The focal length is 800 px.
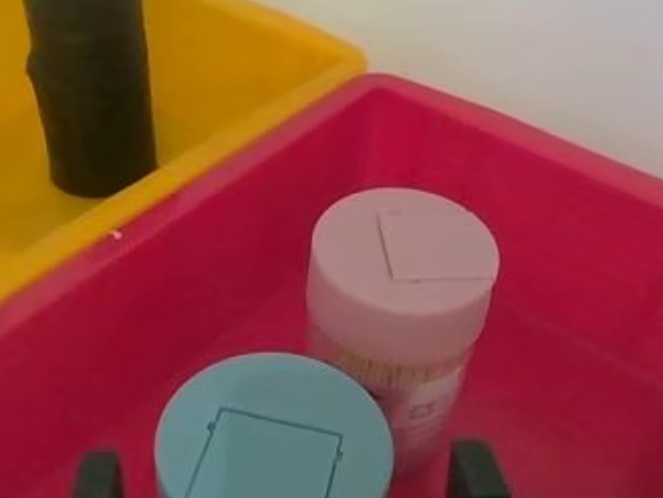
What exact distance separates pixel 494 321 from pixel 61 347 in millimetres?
167

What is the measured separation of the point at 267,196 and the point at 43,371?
98 millimetres

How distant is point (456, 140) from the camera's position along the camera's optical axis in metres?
0.295

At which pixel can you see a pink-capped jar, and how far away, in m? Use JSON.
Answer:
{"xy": [402, 271], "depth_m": 0.209}

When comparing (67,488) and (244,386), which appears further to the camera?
(67,488)

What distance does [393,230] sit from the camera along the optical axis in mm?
220

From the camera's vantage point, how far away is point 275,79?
344mm

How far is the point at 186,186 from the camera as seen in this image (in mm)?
251

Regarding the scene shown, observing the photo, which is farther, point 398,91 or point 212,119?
point 212,119

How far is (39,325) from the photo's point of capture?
210mm

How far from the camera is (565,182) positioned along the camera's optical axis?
27.8 centimetres

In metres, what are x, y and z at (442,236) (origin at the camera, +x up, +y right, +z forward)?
(0.003, 0.029, 0.220)

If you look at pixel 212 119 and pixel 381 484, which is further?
pixel 212 119

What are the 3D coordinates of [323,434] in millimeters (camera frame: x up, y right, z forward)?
(-39, -2, 168)

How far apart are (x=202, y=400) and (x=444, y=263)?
7.6 centimetres

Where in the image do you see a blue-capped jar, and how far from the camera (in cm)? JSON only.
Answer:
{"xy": [273, 450], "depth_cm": 16.4}

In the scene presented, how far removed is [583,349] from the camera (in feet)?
0.998

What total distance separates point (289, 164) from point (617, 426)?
0.144m

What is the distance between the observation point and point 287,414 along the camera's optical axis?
171 mm
